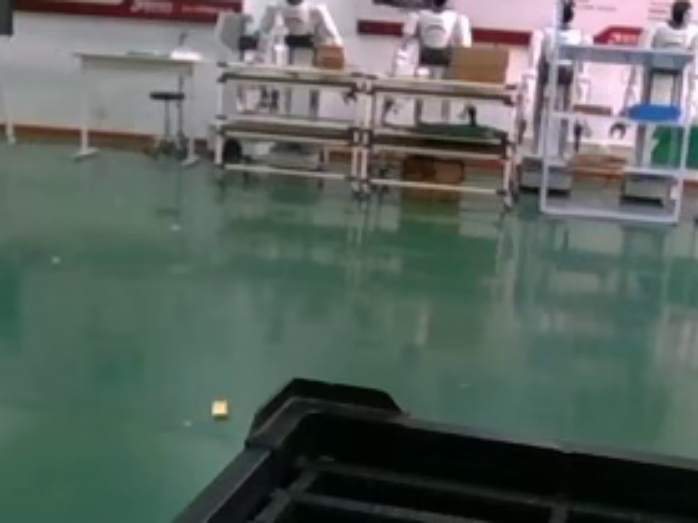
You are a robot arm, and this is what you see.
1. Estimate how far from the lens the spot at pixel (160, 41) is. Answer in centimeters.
639.4 centimeters
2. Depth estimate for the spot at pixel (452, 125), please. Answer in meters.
5.648 meters
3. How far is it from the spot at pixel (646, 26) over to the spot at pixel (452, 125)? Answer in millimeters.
1338 millimeters
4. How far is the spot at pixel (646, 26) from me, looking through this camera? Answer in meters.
5.803 meters
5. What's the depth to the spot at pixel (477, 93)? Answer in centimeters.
540.3 centimeters
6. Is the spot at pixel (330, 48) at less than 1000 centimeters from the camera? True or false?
True
